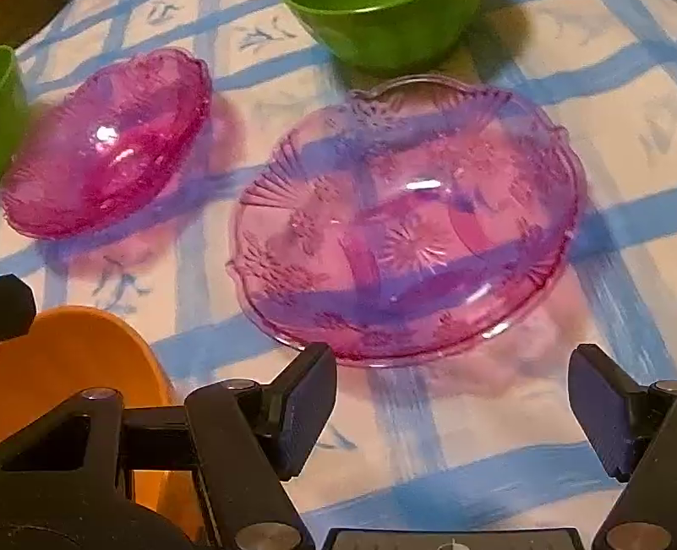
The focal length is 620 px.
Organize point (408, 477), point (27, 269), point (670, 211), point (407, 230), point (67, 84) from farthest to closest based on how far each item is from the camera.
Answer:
point (67, 84), point (27, 269), point (407, 230), point (670, 211), point (408, 477)

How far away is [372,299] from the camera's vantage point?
33.0cm

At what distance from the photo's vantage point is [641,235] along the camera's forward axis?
0.298 metres

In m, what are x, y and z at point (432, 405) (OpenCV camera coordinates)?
(0.041, 0.059, 0.278)

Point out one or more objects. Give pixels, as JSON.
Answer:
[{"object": "pale purple glass plate", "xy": [408, 217]}]

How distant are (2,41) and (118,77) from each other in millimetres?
361

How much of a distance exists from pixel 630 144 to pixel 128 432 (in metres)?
0.326

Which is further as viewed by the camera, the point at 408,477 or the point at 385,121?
the point at 385,121

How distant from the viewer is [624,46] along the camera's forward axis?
0.372m

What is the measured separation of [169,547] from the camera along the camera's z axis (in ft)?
0.197

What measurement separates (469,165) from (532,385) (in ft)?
0.462

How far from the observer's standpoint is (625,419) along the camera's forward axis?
0.090 metres

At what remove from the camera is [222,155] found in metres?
0.433

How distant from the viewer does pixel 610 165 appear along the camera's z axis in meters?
0.327

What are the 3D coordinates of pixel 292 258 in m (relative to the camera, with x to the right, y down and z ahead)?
(-0.025, -0.009, 0.349)

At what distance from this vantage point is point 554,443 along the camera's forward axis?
25.5 centimetres

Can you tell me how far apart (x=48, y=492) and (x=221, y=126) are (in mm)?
410

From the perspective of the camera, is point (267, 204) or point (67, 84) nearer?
point (267, 204)
